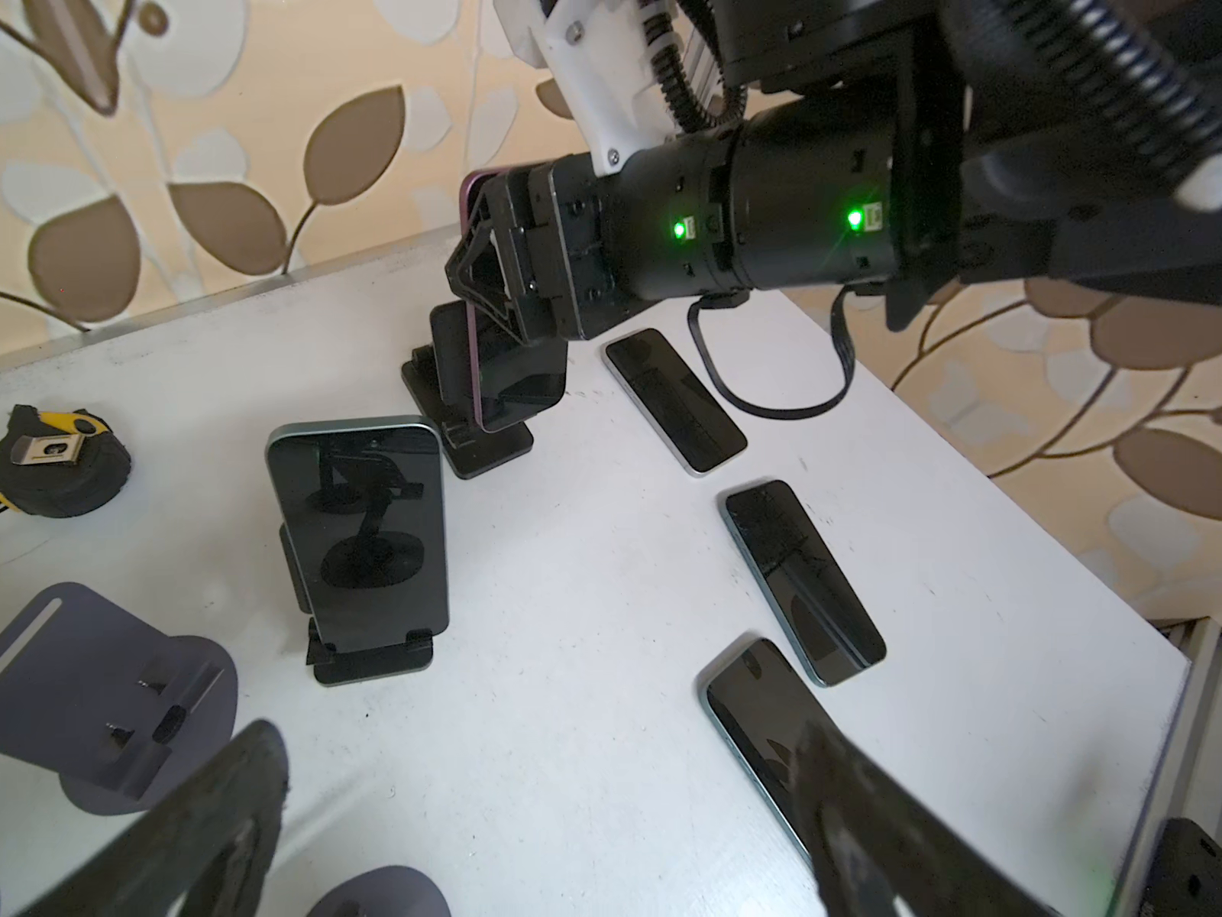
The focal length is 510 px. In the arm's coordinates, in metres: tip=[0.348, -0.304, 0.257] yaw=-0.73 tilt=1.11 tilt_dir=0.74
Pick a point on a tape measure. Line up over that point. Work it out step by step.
Tape measure: at (57, 468)
Going straight down, the gripper lands at: (453, 825)
Error right in the picture ≈ -0.258 m
Error up in the picture ≈ 0.167 m
Picture right, in the arm's axes = (cos(yaw), sin(yaw)) = (cos(-0.73), sin(-0.73)) = (0.745, -0.667)
Picture up, in the arm's axes = (-sin(yaw), cos(yaw)) = (0.667, 0.745)
Move = error right * picture right + error up * picture up = -0.258 * (0.745, -0.667) + 0.167 * (0.667, 0.745) = (-0.081, 0.297) m
Goal = tip + move = (0.348, -0.304) + (-0.081, 0.297) = (0.267, -0.007) m
Distance to move = sqrt((-0.081)^2 + 0.297^2) = 0.308 m
Lined up already (within 0.02 m)? 0.308 >= 0.02, so no
